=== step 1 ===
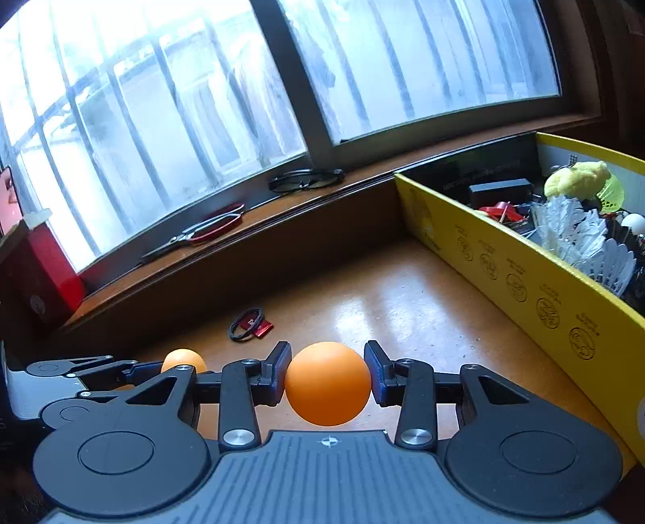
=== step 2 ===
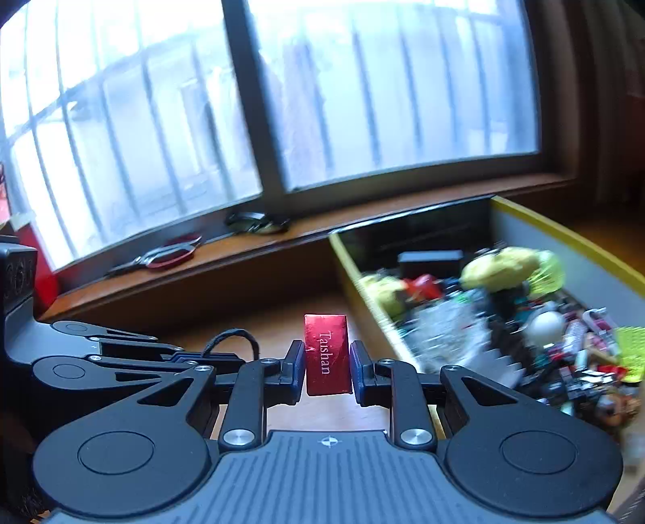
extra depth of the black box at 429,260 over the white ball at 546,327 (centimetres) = 16.7
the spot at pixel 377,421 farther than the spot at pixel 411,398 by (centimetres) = 21.2
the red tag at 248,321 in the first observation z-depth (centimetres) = 40.1
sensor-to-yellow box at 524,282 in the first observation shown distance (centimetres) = 21.4
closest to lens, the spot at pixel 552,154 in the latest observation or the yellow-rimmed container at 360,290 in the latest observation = yellow-rimmed container at 360,290 in the latest observation
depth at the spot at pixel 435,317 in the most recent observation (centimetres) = 24.7
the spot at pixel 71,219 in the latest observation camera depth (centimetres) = 57.0
